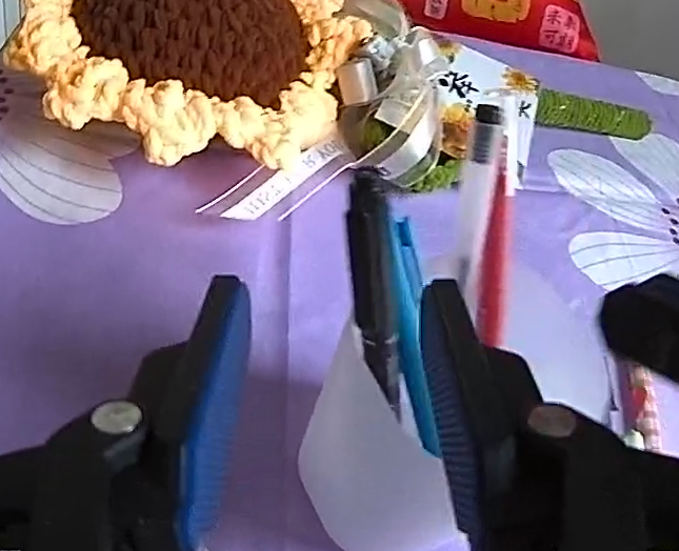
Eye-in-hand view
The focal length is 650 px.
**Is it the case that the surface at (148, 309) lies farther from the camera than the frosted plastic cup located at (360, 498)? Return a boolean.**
True

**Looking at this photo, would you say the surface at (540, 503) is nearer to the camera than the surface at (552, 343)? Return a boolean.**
True

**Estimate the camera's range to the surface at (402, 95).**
0.326 m

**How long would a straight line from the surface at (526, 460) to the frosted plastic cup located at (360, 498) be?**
0.117 m

